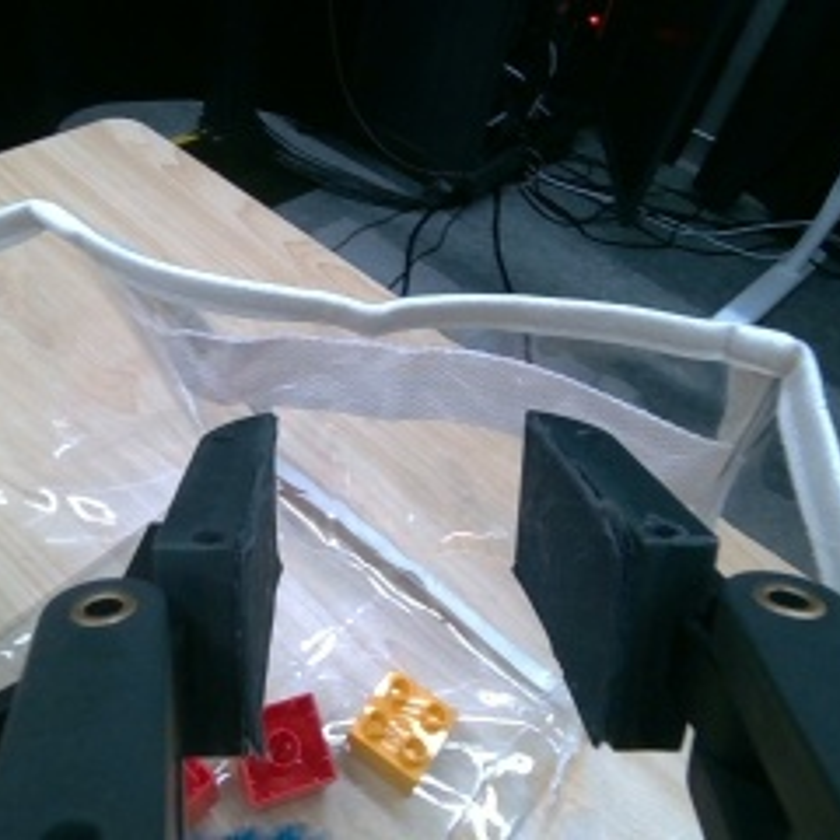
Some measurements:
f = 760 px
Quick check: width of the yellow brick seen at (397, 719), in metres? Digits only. 0.03
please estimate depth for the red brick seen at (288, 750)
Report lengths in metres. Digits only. 0.27
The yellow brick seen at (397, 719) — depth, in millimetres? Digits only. 287
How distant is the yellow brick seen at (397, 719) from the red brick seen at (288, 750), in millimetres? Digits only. 43
